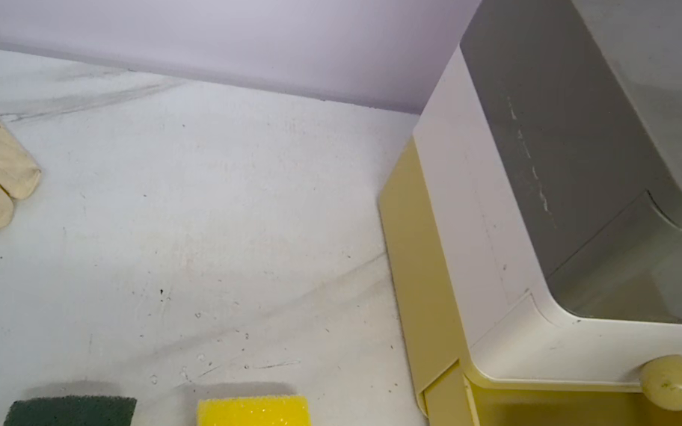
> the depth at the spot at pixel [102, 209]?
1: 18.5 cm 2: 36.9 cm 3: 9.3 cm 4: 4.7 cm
2: 36.9 cm
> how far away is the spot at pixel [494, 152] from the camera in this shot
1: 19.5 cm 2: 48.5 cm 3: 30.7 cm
3: 30.7 cm
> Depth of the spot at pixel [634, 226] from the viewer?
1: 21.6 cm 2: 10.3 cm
1: 21.6 cm
